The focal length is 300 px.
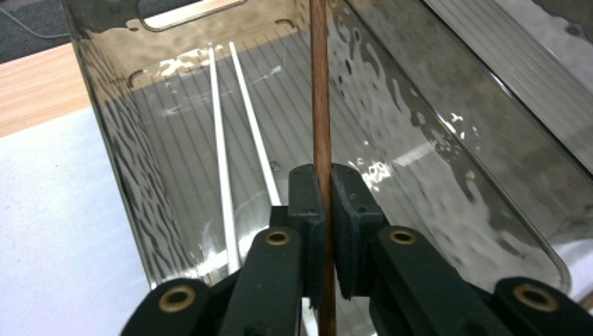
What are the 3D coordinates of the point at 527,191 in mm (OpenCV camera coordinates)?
(133, 13, 173)

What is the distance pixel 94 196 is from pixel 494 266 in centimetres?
24.9

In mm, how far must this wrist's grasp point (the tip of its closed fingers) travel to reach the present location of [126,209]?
83

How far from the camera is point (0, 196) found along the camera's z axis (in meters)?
0.20

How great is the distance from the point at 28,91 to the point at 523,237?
367 millimetres

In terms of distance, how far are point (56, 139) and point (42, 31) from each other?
4.380ft

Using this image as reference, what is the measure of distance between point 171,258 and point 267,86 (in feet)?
0.50

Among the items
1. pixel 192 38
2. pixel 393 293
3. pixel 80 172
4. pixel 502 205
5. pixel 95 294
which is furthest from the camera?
pixel 192 38

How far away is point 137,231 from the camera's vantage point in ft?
0.41

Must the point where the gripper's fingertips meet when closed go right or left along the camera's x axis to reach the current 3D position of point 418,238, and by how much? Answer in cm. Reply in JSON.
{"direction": "right", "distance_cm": 1.9}

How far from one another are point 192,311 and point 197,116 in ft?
0.65

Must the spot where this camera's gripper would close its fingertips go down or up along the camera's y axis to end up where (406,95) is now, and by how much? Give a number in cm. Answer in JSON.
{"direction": "up", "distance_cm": 4.8}

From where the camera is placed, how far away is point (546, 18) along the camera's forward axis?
26.0 centimetres

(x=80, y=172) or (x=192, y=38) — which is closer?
(x=80, y=172)

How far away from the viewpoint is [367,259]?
0.08 meters

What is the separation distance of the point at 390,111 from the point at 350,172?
10.4 cm

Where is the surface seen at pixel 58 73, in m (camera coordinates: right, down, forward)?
(-0.211, -0.084, 0.267)

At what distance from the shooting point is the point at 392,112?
0.19 m

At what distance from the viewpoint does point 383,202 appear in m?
0.21

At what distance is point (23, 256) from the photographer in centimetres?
18.9

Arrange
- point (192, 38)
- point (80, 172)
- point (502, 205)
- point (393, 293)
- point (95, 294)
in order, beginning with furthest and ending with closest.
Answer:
point (192, 38) → point (80, 172) → point (95, 294) → point (502, 205) → point (393, 293)

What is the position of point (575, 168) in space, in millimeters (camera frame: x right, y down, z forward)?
(134, 0, 144)

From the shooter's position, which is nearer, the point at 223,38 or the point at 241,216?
the point at 241,216

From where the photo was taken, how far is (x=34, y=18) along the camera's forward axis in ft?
3.88

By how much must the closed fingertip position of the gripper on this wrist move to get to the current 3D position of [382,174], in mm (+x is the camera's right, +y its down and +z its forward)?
(52, -3, 104)

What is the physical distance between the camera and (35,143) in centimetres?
21.9

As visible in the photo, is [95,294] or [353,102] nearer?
[95,294]
